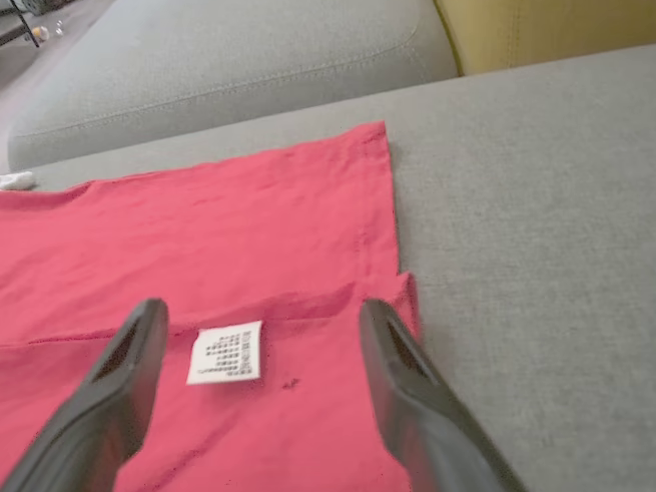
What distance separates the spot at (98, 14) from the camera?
~240.2 cm.
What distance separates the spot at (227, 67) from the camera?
~54.5 cm.
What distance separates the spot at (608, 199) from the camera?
~23.4 cm.
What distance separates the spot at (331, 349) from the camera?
~18.5 cm.
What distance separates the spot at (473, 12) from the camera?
~50.7 cm.
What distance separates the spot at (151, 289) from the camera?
~23.3 cm.
